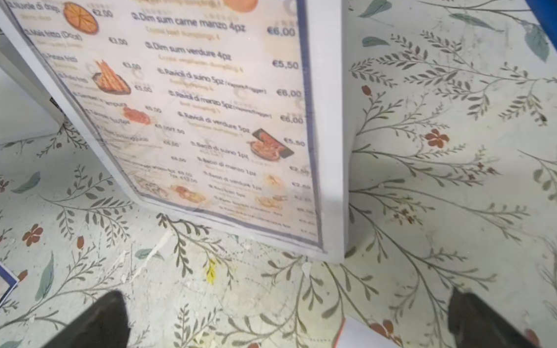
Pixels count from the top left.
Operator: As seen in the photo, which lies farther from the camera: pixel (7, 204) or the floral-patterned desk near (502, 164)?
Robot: Looks like pixel (7, 204).
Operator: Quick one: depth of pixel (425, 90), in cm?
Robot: The depth is 24.9 cm.
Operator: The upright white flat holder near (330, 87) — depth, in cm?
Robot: Depth: 12.3 cm.
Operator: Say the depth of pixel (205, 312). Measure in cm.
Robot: 23.4 cm from the camera.
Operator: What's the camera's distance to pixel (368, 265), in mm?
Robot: That's 218 mm.
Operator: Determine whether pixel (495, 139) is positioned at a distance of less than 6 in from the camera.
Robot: No
